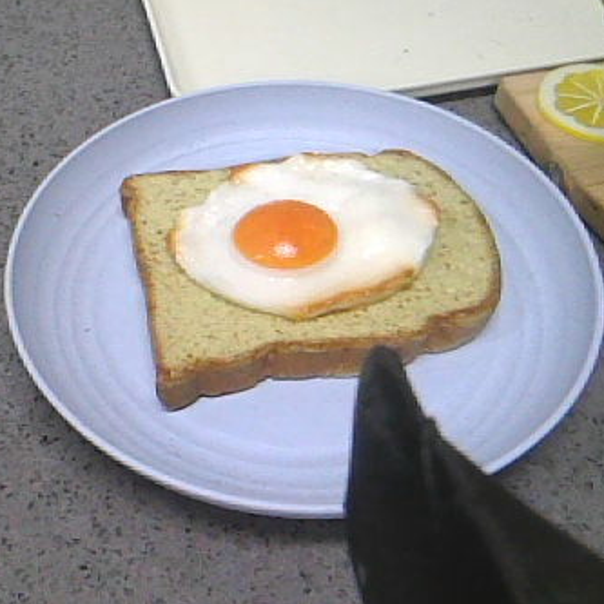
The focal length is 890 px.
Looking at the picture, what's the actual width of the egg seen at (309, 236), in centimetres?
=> 9.1cm
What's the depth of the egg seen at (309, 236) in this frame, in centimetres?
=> 34.2cm
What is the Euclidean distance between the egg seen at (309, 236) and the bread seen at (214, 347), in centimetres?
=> 5.8cm
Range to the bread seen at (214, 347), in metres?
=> 0.324m
